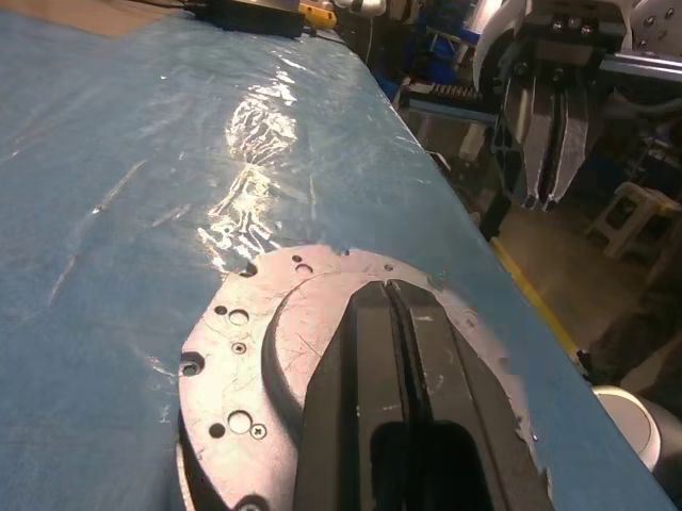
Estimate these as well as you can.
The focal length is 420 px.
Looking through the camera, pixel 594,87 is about 16.0 cm away.
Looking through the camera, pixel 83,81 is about 35.0 cm away.
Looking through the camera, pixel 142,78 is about 39.4 cm away.
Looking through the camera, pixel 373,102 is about 56.7 cm away.
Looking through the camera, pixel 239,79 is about 47.5 cm away.
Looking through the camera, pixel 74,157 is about 24.9 cm away.
